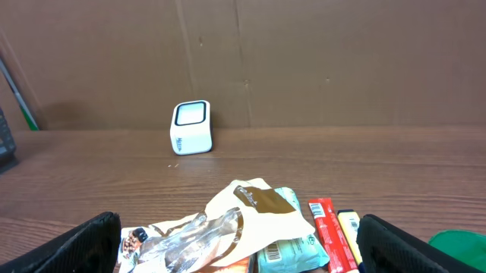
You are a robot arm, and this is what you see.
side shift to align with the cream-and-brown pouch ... right by 2.4 cm
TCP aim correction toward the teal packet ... right by 5.6 cm, then down by 15.4 cm
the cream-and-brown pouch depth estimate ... 29.7 cm
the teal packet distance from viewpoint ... 26.7 cm
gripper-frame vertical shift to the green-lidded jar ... down by 8.1 cm
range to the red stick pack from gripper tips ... 25.7 cm
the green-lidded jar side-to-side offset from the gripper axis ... right by 16.7 cm
